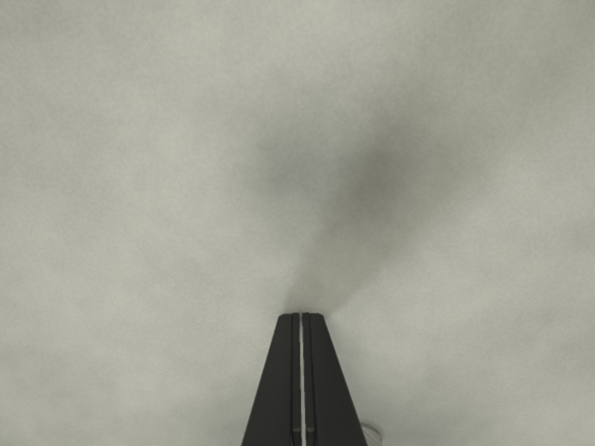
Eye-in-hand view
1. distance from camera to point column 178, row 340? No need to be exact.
5 in
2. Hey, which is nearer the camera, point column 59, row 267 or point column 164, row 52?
point column 164, row 52
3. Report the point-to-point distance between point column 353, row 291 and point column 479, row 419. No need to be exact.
3 in
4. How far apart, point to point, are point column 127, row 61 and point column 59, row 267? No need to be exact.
3 in
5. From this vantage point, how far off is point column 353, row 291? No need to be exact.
4 in
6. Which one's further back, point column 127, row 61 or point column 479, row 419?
point column 479, row 419
